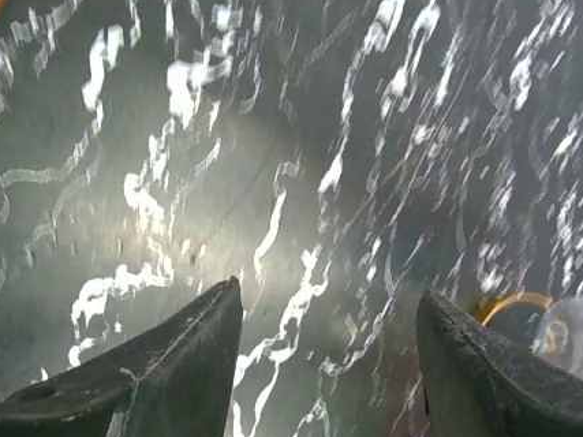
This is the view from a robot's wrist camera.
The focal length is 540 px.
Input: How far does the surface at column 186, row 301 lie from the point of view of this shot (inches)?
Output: 14.0
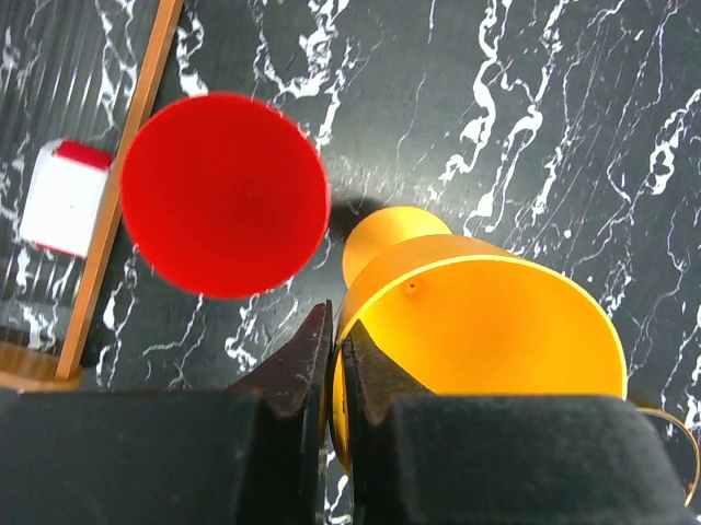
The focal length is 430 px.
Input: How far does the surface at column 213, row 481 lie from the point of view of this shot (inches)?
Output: 1.2
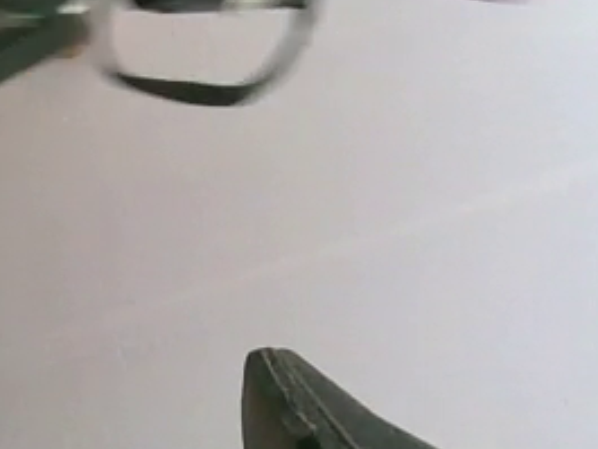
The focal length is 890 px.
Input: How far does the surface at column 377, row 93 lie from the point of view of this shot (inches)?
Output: 34.7
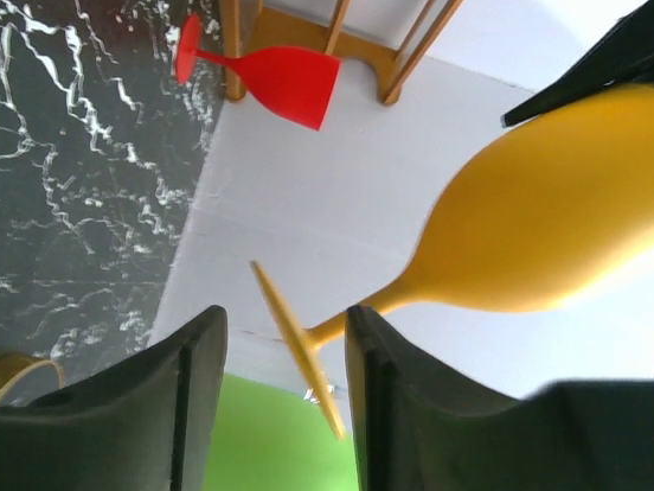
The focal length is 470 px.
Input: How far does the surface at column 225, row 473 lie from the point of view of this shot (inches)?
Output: 8.5
